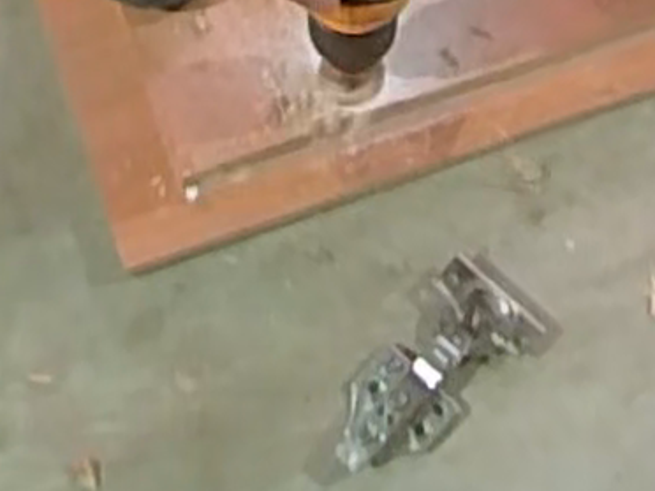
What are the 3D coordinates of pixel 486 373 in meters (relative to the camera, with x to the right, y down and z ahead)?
(0.084, 0.068, 0.711)

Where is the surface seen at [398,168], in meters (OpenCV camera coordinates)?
(0.038, -0.041, 0.723)

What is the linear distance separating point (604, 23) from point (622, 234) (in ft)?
0.373

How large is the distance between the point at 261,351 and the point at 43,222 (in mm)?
139

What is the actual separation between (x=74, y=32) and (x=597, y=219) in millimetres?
299

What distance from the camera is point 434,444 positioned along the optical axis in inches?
27.69

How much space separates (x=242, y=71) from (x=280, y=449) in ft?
0.643

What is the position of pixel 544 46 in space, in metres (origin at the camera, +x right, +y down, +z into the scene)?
(0.114, -0.104, 0.700)

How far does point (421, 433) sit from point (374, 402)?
30mm

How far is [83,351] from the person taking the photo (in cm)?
72.5

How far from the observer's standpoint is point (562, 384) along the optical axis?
0.708 meters

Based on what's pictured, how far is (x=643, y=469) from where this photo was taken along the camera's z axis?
69.6 cm

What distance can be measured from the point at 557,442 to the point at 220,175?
22.3 cm

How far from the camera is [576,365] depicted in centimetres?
71.1

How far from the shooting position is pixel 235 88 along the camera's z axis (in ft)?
2.277

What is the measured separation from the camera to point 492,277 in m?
0.717

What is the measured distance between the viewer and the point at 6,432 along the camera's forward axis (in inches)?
28.17

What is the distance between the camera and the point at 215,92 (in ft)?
2.280
